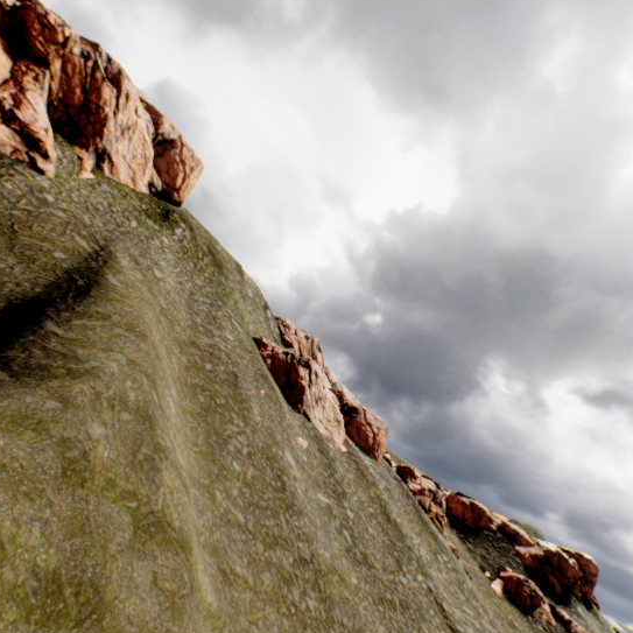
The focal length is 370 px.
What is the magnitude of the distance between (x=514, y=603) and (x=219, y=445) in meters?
50.7

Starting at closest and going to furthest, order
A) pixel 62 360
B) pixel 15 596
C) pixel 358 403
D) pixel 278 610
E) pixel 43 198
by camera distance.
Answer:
1. pixel 15 596
2. pixel 62 360
3. pixel 278 610
4. pixel 43 198
5. pixel 358 403

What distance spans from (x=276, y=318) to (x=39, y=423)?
60.1m

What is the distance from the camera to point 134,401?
16.4 meters

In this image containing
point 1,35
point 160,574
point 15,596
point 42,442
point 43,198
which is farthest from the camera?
point 1,35

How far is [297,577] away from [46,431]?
1750 centimetres

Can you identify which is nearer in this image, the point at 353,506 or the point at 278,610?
the point at 278,610

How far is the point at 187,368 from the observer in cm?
3009

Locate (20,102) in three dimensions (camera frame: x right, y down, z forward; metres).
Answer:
(-25.83, -18.64, 33.79)

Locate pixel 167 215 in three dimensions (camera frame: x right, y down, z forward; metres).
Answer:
(-19.40, -13.08, 49.44)

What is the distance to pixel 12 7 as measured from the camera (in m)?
36.0

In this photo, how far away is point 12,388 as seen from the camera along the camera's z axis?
1270 cm

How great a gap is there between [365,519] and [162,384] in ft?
82.8

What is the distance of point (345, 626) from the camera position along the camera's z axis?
22079 mm

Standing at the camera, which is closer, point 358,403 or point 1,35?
point 1,35

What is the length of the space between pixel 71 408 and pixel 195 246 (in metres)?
40.4

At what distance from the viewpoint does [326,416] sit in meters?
49.0

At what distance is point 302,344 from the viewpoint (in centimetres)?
7269

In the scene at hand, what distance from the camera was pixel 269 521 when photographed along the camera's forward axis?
78.4 feet

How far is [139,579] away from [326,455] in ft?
101

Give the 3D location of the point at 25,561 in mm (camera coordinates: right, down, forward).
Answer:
(-7452, 6279, 9523)

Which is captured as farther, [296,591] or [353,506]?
[353,506]

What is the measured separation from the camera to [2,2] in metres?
35.5
